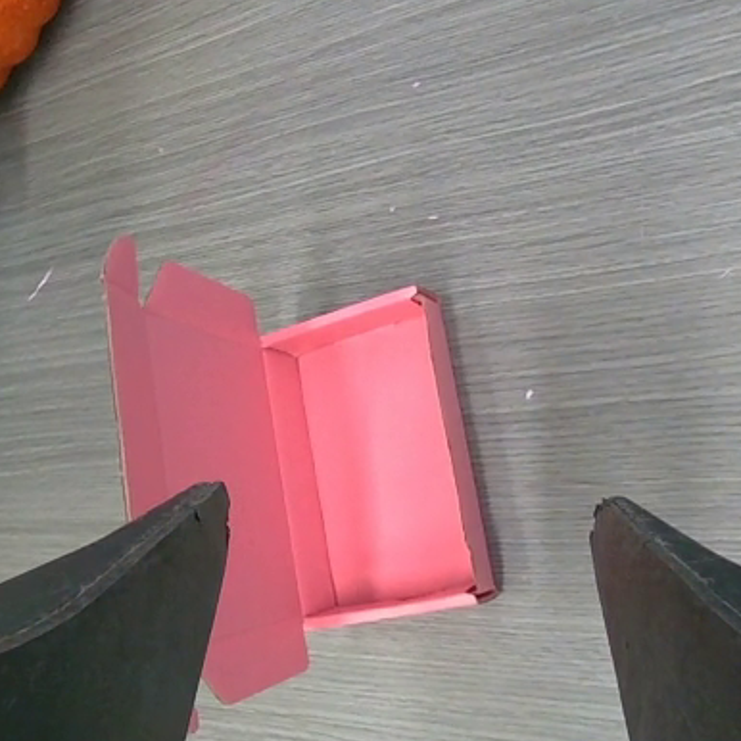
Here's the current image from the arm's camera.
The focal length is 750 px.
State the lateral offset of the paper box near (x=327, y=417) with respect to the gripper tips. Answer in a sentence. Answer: The horizontal offset in the image from the tool tip to the paper box near (x=327, y=417) is 41 mm to the left.
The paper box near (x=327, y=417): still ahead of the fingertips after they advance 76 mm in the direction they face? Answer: Yes.
